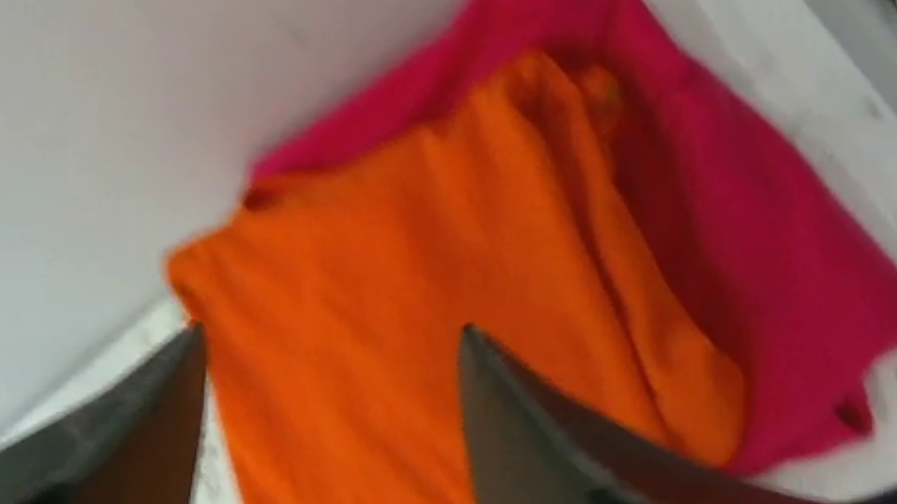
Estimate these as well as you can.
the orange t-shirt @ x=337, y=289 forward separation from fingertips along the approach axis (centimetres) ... 10.1
